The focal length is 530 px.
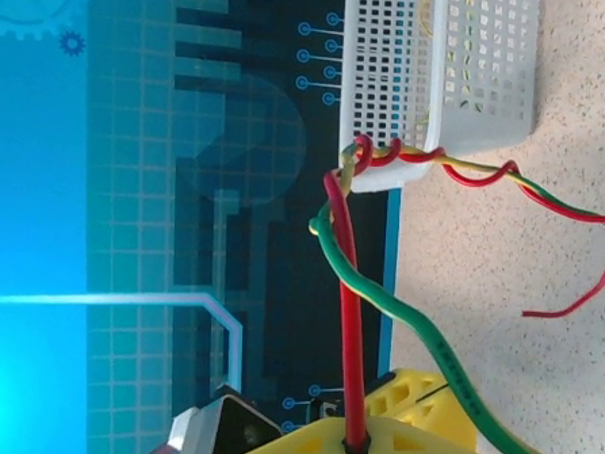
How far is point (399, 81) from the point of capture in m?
0.598

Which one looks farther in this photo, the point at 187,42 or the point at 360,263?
the point at 360,263

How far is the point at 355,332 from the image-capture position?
0.088m

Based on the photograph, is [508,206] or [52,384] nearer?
[508,206]

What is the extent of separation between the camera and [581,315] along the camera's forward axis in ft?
1.136

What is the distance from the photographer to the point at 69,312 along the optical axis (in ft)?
2.364

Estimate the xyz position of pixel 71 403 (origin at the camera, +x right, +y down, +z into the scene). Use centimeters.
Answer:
(-30.9, 23.6, 72.8)

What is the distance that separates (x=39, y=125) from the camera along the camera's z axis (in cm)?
70.1

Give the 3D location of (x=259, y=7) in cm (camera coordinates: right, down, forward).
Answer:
(-5.7, -29.6, 73.4)

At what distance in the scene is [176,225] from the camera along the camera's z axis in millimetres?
736

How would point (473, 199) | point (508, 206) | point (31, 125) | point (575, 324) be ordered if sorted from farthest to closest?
point (31, 125)
point (473, 199)
point (508, 206)
point (575, 324)

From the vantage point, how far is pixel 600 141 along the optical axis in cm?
33.8

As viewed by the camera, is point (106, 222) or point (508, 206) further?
point (106, 222)

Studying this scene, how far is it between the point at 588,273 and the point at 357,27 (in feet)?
1.252

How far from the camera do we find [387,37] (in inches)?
23.48

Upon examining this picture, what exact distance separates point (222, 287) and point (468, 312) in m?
0.369

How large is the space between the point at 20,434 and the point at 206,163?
0.433 m

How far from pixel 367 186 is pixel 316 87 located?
302mm

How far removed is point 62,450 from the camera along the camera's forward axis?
73.0 cm

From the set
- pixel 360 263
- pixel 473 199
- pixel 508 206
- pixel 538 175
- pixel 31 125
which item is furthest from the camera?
pixel 360 263

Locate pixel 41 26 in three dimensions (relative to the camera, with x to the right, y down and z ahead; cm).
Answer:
(-32.1, -24.7, 69.3)

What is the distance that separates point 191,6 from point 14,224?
361mm

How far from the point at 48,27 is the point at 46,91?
77mm
